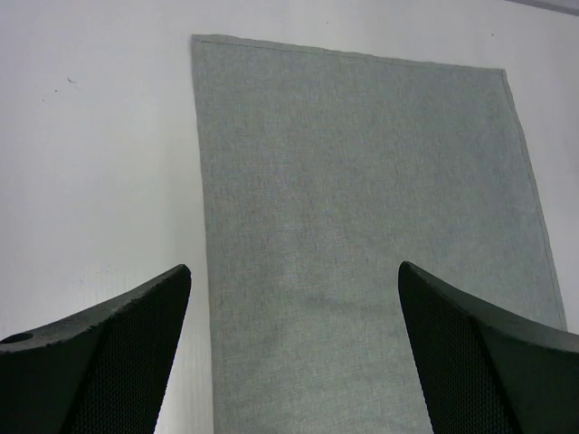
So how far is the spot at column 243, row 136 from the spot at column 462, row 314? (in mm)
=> 351
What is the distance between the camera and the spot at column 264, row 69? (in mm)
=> 428
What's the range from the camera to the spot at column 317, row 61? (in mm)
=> 454
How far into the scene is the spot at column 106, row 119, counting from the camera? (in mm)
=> 360
